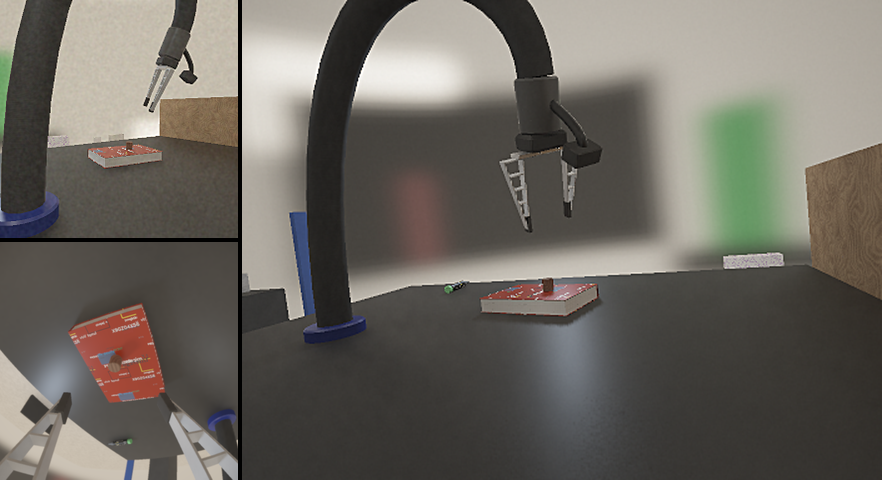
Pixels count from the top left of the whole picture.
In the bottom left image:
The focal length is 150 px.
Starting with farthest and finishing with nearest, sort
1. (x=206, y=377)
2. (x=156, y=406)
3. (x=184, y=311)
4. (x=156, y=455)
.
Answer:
(x=156, y=455) → (x=156, y=406) → (x=206, y=377) → (x=184, y=311)

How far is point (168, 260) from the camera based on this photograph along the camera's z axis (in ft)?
0.564

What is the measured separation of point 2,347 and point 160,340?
37.7cm

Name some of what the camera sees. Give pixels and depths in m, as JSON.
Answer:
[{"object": "book", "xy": [124, 343], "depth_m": 0.235}, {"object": "marker", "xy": [121, 442], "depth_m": 0.489}, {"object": "cylinder", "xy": [115, 363], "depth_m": 0.232}]

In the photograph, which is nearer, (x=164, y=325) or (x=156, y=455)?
(x=164, y=325)

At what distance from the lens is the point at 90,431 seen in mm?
499

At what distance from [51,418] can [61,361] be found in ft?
0.762

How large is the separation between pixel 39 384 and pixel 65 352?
6.31 inches

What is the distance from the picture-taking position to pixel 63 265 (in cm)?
19.1

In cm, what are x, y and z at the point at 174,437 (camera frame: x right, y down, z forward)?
(19.1, 25.6, 45.0)

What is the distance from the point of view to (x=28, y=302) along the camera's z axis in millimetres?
235

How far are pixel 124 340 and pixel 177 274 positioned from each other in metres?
0.128

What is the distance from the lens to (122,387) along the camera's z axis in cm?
29.4

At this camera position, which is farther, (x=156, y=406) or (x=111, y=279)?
(x=156, y=406)

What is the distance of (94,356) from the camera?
0.846 ft

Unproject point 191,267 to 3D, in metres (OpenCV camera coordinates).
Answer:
(0.105, -0.130, 0.172)

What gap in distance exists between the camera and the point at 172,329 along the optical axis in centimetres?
23.5

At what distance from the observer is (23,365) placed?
342 mm
